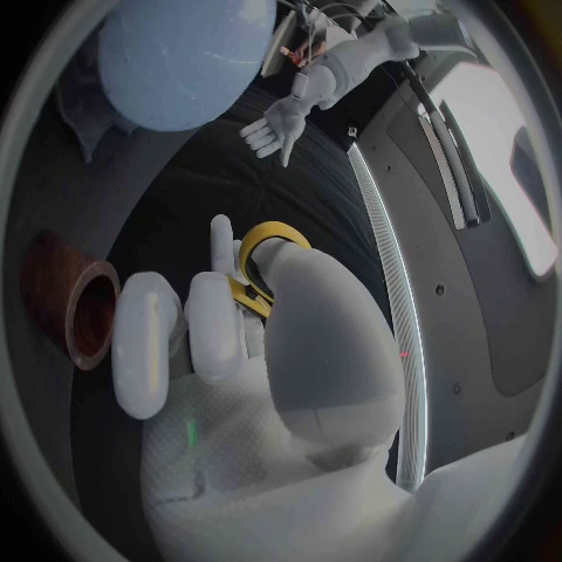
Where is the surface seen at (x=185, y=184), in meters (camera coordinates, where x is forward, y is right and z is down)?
(0.613, -0.428, -0.360)

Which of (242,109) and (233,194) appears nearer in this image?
(233,194)

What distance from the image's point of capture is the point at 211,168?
71.4 centimetres

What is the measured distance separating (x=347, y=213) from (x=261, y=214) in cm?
89.4

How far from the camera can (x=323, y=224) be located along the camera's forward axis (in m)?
1.047

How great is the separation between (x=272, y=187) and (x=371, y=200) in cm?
133.6

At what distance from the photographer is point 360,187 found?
1.745 meters

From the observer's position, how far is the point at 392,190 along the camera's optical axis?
134.8 centimetres

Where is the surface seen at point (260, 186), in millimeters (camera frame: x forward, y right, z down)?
(845, -95, -432)

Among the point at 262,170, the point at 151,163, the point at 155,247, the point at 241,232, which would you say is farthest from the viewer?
the point at 262,170

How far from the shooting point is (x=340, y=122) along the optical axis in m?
1.855

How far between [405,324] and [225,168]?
1.560 m

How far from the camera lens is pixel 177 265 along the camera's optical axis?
1.661 ft

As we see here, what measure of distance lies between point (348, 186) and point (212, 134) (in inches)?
55.90

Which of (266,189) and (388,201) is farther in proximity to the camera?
(388,201)

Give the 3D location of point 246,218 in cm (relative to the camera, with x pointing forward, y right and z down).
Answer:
(72.5, -14.6, -23.8)

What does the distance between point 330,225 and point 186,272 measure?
96.8 cm

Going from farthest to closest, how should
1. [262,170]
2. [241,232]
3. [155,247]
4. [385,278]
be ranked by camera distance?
[385,278]
[262,170]
[241,232]
[155,247]

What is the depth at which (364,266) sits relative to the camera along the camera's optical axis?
114.8 centimetres

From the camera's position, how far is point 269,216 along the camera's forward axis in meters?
0.814

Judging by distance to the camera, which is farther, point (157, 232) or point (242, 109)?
point (242, 109)

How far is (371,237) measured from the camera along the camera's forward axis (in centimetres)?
138.6

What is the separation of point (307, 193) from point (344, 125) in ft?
6.054
